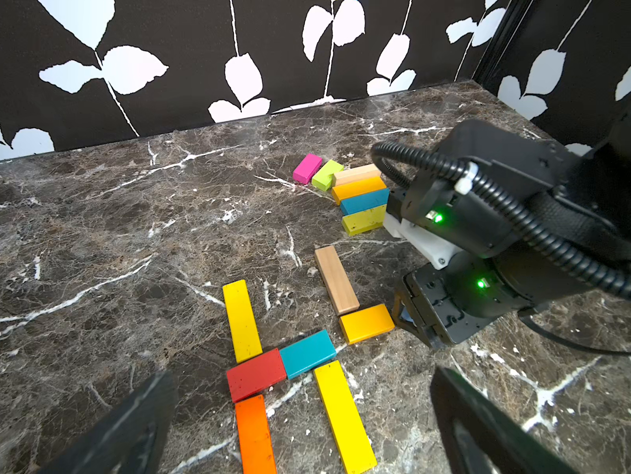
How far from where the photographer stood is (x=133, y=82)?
0.467 meters

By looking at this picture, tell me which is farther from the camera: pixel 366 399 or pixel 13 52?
pixel 13 52

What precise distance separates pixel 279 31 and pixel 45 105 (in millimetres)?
445

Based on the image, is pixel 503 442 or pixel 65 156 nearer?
pixel 503 442

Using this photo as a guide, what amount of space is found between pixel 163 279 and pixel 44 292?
147 millimetres

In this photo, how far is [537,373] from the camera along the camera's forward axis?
0.329m

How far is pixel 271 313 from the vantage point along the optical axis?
0.336 metres

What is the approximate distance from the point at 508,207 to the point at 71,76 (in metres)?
0.639

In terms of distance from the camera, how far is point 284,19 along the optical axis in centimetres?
49.5

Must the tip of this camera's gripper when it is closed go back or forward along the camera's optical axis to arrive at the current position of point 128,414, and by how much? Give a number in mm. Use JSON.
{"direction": "back", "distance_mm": 26}

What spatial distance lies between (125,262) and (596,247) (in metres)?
0.457

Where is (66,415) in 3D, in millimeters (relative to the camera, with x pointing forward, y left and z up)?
(257, 254, -170)

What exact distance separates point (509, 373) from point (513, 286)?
200 millimetres

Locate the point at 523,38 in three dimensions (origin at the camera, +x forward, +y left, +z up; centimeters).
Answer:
(67.1, -50.6, 45.5)

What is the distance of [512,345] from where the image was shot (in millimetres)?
345

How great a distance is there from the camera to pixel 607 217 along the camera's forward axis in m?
0.134

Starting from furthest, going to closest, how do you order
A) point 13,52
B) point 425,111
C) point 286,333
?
point 425,111 → point 13,52 → point 286,333

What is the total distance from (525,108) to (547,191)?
0.750 m

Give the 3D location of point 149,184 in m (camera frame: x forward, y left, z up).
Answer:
(0.438, 0.287, 0.085)

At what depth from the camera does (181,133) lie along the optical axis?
0.521 metres

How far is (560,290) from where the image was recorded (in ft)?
0.565

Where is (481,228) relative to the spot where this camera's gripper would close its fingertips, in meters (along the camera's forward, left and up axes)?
(0.068, -0.104, 0.053)

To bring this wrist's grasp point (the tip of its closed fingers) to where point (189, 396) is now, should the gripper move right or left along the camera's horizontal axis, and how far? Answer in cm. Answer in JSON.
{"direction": "left", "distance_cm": 12.8}

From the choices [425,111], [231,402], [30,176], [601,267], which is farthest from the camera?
[425,111]

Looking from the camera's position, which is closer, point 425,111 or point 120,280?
point 120,280

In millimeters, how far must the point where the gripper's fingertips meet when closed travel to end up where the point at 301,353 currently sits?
216

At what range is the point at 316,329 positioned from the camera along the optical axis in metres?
0.331
